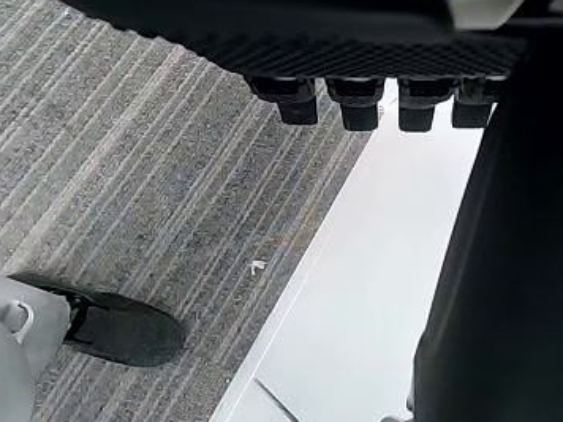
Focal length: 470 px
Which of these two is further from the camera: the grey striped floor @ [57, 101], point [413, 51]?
It's the grey striped floor @ [57, 101].
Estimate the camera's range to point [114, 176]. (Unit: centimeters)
63.0 cm or so.
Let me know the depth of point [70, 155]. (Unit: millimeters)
The camera is 624 mm from point [70, 155].
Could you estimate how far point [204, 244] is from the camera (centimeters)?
Close to 63.9 cm.
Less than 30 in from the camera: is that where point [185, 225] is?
yes
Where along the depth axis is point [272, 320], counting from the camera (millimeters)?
Around 613 mm.
